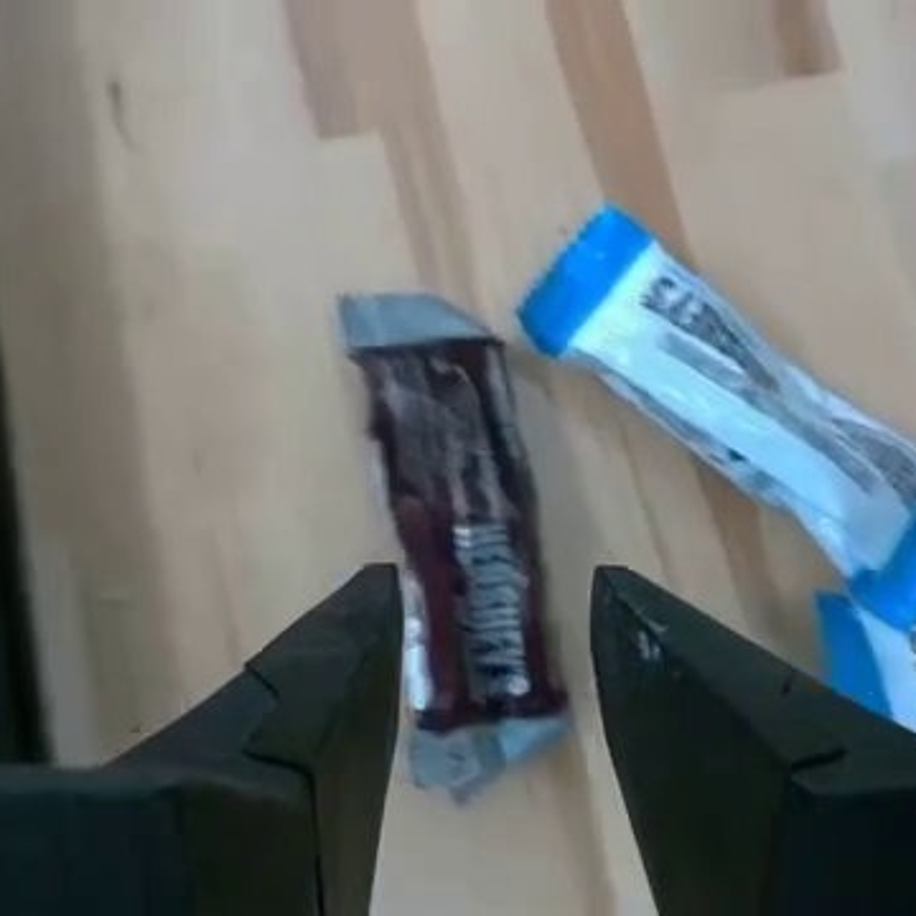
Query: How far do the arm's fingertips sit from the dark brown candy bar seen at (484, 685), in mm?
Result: 37 millimeters.
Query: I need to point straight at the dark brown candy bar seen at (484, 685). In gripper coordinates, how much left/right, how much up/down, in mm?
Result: 1 millimeter to the left, then 29 millimeters down.
